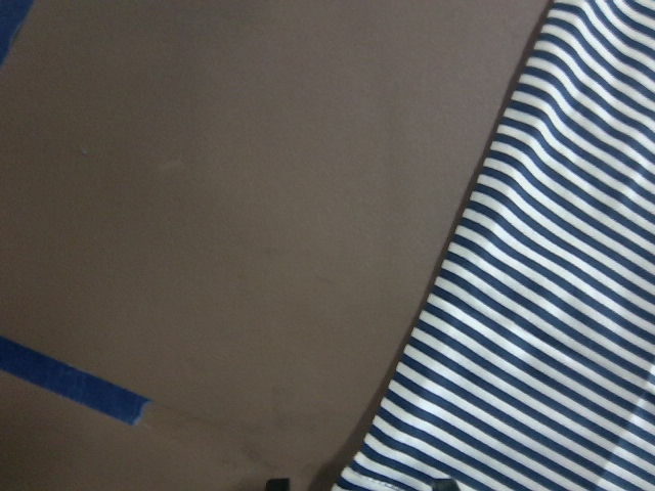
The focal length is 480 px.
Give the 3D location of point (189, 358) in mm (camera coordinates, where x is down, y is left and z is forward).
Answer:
(37, 46, 159)

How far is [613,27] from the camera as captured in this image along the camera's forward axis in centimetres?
17.0

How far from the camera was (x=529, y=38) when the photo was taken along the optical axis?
0.551 feet

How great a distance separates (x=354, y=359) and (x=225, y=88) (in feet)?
0.335

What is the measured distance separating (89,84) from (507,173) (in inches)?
5.69

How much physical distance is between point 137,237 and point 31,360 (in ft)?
0.174

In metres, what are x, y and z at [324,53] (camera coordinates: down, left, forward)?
(-0.067, 0.001, 0.163)

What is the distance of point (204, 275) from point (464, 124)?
0.340 feet

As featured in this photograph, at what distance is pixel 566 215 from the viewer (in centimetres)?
16.8

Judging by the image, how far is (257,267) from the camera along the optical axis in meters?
0.161

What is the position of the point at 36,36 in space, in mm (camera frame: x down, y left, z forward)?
(-70, 96, 156)

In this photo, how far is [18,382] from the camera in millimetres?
155

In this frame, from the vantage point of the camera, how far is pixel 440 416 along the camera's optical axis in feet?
0.537

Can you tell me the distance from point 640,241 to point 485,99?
0.247ft

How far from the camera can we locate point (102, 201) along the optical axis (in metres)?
0.158

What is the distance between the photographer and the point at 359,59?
0.164 meters

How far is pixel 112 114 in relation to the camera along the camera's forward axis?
0.519 ft

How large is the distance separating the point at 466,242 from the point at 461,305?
0.022 meters
